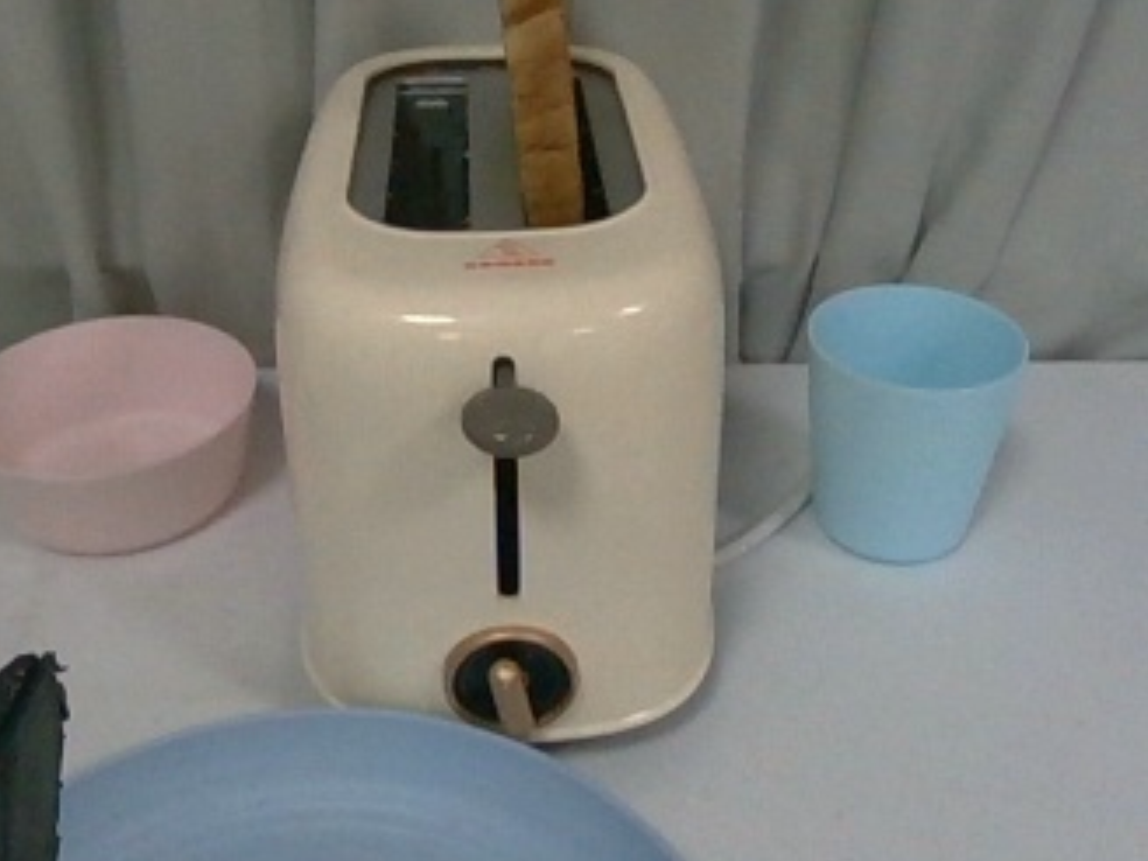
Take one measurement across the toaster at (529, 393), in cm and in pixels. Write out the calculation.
Real span ≈ 12.1 cm
Edge pixels: (281, 393), (719, 393)
Span in the image = 719 − 281 = 438 px
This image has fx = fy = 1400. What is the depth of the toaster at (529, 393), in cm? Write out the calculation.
Distance = focal length × real span / span in the image = 1400 × 12.1 / 438 = 38.7 cm
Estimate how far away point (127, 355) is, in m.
0.585
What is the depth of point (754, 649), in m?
0.474
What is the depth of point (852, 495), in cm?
49.9
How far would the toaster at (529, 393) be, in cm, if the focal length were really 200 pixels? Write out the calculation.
Distance = focal length × real span / span in the image = 200 × 12.1 / 438 = 5.5 cm
